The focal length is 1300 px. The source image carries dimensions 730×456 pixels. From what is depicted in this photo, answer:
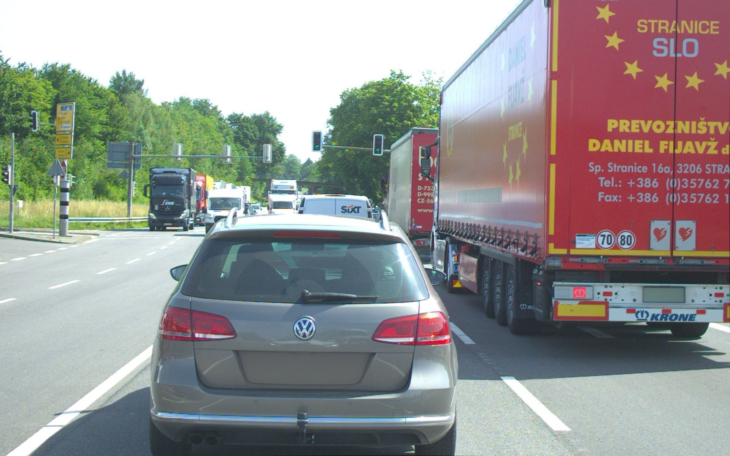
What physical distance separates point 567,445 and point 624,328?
5.83m

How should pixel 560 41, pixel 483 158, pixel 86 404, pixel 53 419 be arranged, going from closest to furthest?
pixel 53 419 < pixel 86 404 < pixel 560 41 < pixel 483 158

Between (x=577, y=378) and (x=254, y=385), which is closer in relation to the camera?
(x=254, y=385)

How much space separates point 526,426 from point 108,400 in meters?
3.24

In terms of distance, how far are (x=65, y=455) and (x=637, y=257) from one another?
22.4ft

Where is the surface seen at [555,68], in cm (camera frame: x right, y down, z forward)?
(196, -156, 1319)

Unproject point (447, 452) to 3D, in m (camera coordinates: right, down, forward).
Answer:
(0.47, 1.25, 7.19)

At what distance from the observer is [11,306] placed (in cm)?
2019

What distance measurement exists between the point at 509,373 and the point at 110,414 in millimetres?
4348

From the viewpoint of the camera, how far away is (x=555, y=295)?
13.2 m

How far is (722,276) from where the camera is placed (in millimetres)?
14474

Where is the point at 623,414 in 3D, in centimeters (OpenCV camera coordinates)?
(197, 144, 985)

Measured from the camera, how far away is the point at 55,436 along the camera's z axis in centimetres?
849

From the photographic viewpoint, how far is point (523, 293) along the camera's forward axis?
1622 cm

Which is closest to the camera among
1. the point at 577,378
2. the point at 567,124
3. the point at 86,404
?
the point at 86,404

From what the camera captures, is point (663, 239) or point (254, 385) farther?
point (663, 239)

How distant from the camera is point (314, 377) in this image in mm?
6656

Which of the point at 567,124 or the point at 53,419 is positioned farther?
the point at 567,124

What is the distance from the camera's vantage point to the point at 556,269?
42.7 feet

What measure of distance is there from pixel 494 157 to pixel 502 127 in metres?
1.12

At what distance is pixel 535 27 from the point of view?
14.9 metres

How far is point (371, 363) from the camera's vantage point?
6640mm

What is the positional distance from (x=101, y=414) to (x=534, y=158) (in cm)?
690
